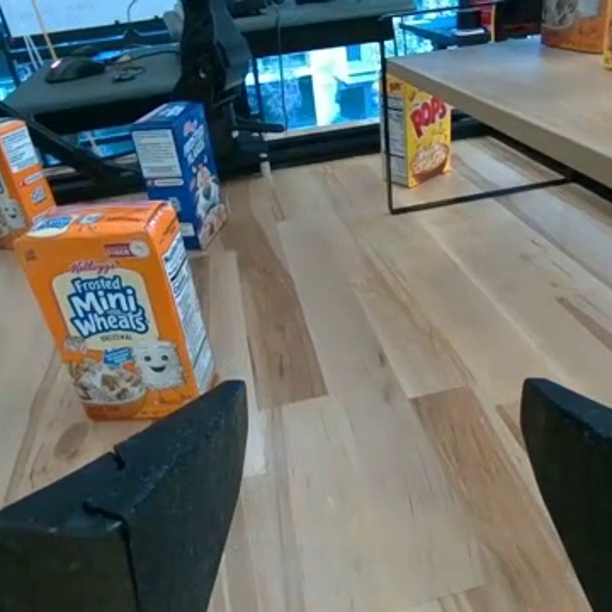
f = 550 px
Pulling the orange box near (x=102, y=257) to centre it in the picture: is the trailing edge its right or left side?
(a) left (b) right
a
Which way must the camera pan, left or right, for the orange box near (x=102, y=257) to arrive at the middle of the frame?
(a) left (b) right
a
